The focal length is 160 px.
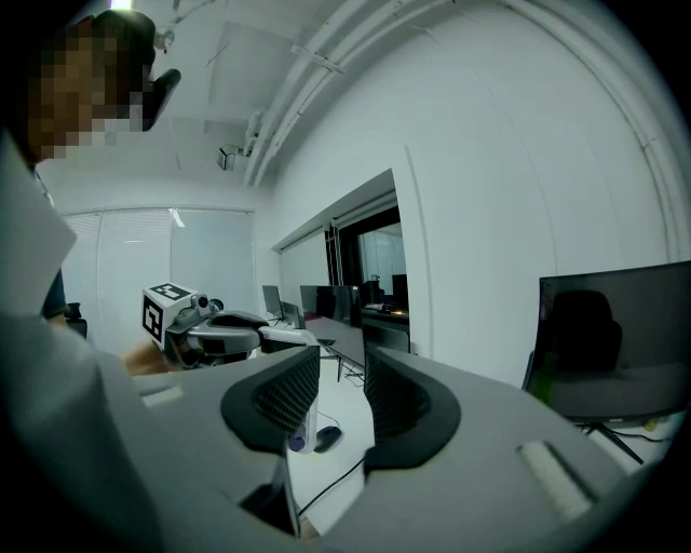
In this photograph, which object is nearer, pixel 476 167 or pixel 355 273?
pixel 476 167

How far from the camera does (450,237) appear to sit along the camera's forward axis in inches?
22.04

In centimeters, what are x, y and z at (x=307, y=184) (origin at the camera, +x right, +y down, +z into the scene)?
(-35.8, -81.5, 139.8)

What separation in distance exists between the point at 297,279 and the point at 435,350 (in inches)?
66.02

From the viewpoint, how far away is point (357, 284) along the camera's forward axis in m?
1.287

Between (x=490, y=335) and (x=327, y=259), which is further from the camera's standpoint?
(x=327, y=259)

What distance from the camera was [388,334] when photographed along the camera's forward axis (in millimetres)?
677

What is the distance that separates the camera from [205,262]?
179.3cm

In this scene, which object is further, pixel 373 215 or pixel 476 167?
pixel 373 215

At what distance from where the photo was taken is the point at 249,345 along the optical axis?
0.177 meters

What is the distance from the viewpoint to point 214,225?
6.119 feet

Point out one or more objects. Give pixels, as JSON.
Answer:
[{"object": "dark mouse", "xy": [325, 436]}, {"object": "tube rack", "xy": [292, 441]}]

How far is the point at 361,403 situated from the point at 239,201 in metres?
2.721

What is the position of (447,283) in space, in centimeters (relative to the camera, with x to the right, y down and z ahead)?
(40.0, 4.8, 57.8)

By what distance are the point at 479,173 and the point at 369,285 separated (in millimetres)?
945

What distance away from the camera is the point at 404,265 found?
95.8 centimetres

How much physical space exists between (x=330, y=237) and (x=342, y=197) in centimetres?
46.4

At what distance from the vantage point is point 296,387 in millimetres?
76
